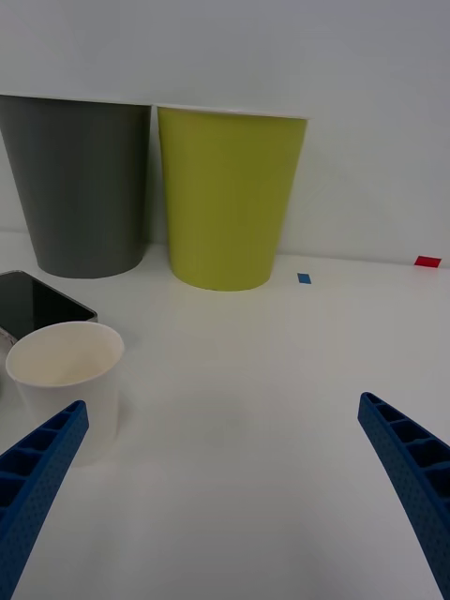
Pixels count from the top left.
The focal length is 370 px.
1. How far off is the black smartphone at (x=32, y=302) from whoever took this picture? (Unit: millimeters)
382
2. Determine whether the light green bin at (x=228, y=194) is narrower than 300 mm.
yes
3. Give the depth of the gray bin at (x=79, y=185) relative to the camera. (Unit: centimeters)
45.3
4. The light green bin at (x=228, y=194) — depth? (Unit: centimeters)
44.7
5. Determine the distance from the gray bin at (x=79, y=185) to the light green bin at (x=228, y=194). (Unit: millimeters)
185
